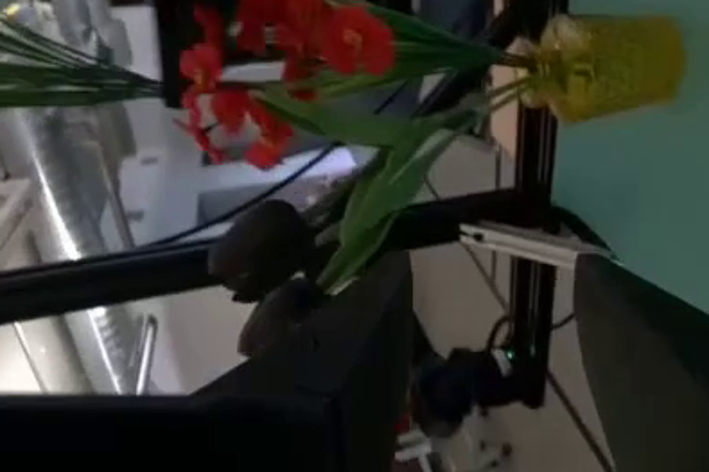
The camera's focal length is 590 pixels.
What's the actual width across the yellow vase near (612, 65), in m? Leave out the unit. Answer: 0.063
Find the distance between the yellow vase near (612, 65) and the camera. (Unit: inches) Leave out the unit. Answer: 14.1
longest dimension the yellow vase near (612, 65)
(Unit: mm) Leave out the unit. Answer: 97
